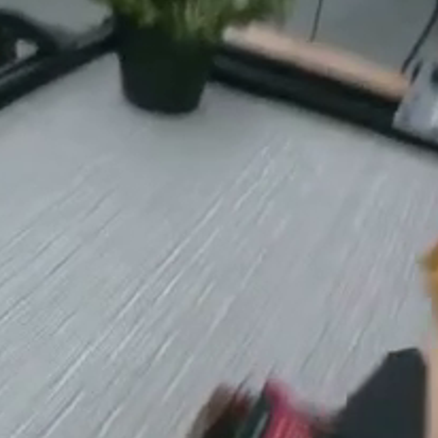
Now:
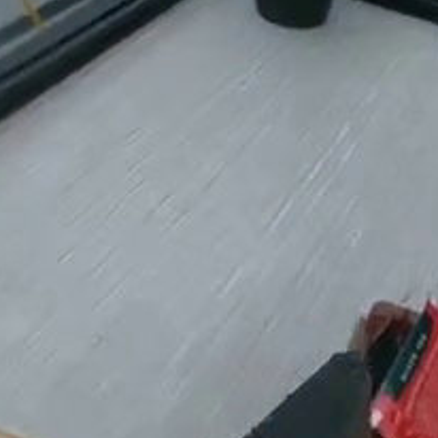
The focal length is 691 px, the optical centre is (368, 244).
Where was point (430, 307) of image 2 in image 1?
[271, 386]
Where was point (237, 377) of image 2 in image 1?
out of view
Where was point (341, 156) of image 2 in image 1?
[204, 238]
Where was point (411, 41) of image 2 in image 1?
[283, 128]
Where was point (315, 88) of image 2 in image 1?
[181, 171]
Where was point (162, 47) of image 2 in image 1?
[17, 131]
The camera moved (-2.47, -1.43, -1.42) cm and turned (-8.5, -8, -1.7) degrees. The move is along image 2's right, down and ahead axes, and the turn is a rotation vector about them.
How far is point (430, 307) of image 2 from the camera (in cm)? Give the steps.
Match in image 1: (271, 386)
Lens distortion: small
Corrected for the turn = (271, 386) rotated by (8.5, 8, 1.7) degrees = (367, 279)
Parallax in x = 367 − 430 = -63 px
Pixels from centre = 367 − 368 = -1 px
Depth = (focal length × move right − pixels from centre × move ahead) / parallax = (691 × (-2.47) − (-1) × (-1.42)) / (-63) = (-1706.77 − 1.42) / (-63) = -1708.19 / (-63) = 27.1 cm
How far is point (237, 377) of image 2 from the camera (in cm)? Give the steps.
Match in image 1: out of view, so can't triangulate
Depth ≈ 33.9 cm
